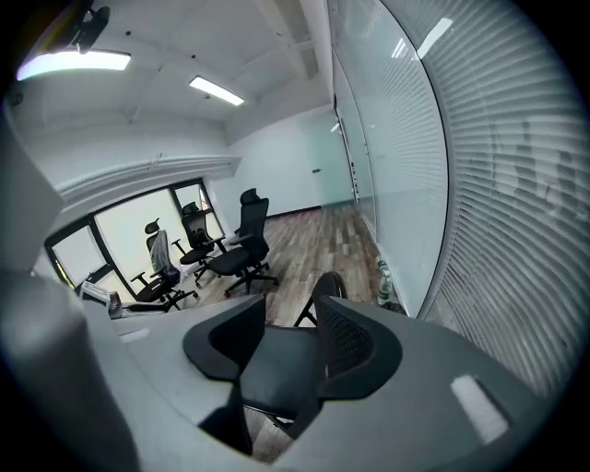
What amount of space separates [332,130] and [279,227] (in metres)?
2.49

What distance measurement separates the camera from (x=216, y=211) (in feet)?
10.44

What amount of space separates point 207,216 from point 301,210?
238.0 cm

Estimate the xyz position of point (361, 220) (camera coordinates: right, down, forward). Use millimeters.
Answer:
(1158, -192, 2325)

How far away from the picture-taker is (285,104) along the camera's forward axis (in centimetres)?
256.3

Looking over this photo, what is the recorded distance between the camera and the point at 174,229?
87.80 inches

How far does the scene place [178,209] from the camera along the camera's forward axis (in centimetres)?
232.6

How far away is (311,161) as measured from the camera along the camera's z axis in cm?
302.4

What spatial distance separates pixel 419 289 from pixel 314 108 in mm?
3634

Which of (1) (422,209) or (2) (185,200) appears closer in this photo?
(1) (422,209)

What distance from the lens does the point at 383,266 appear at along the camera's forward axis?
1.19 m

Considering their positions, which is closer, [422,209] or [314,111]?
[422,209]

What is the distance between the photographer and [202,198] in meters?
2.97

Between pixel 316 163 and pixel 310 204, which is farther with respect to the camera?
pixel 310 204

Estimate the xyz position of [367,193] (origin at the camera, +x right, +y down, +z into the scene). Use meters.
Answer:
(0.925, -0.504, 1.666)

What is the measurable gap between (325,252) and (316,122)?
2844 millimetres

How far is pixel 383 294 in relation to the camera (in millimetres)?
865
